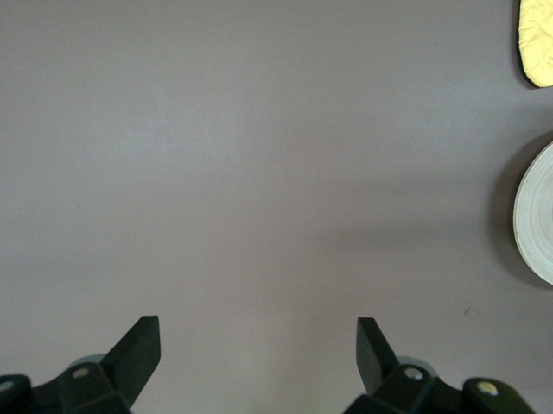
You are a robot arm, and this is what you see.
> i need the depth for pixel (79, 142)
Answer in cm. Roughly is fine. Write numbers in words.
Sixty centimetres.
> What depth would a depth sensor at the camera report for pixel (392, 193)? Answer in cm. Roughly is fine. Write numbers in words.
Sixty centimetres.
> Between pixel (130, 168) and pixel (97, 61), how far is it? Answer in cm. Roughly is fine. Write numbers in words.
Nineteen centimetres.
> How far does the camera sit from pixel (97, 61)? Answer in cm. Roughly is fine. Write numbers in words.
Fifty-eight centimetres.
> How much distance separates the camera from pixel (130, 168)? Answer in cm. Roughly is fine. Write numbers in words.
Sixty-one centimetres.
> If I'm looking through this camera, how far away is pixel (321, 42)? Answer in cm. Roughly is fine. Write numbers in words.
Fifty-six centimetres.
